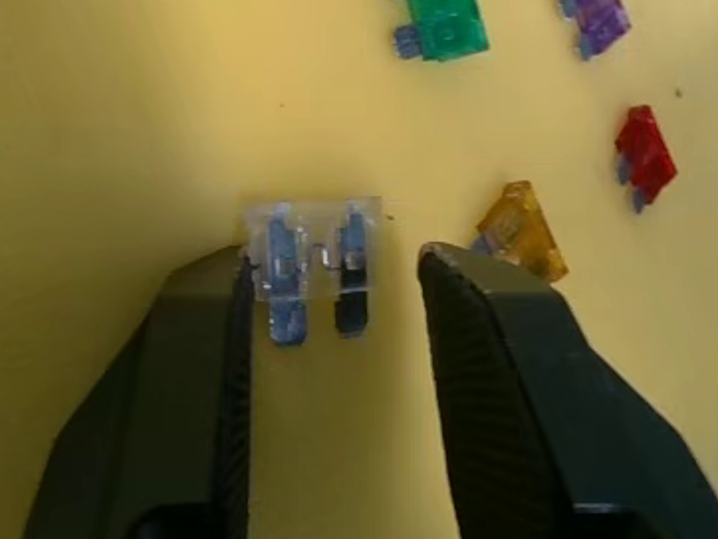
Judging from the image, how far is the spot at pixel (449,78) from the grey translucent fuse at (312,256) (centimetres)? Tell me briefly. Answer: I get 4.8 cm.
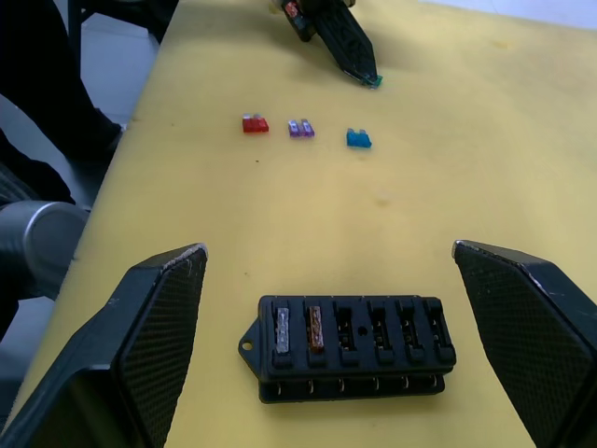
Judging from the image, how far is the fuse box at (355,347) from the spot at pixel (256,35) (centimetres)? Tell me briefly. Answer: I get 30.0 cm.
